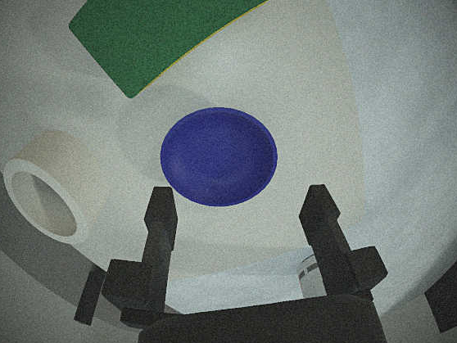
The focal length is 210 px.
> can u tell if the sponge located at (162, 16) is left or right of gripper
left
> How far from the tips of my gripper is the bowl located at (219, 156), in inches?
2.3 in
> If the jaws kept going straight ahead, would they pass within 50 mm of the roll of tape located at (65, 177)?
no
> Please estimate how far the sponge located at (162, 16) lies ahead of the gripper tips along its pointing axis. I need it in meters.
0.033 m
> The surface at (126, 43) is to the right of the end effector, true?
no
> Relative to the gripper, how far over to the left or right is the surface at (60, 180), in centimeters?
left 12.4 cm
